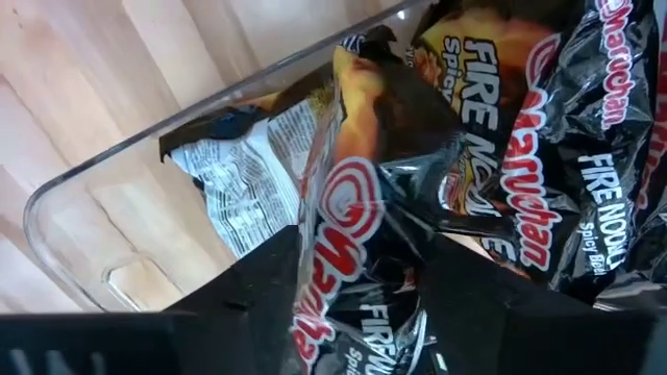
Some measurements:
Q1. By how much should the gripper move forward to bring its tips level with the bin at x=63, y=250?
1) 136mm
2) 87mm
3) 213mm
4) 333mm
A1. 1)

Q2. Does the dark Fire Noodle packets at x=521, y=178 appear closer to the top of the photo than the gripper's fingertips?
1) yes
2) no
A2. 1)

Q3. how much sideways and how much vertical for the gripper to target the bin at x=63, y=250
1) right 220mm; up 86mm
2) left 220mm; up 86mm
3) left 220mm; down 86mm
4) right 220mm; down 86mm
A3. 3)

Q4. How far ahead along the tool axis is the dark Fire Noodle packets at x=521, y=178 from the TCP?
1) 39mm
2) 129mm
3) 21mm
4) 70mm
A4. 3)

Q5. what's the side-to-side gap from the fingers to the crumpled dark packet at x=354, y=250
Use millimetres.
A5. left 4mm

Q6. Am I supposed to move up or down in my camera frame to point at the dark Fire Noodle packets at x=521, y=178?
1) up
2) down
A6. 1)

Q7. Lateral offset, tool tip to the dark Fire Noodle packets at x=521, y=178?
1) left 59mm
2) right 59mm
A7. 2)

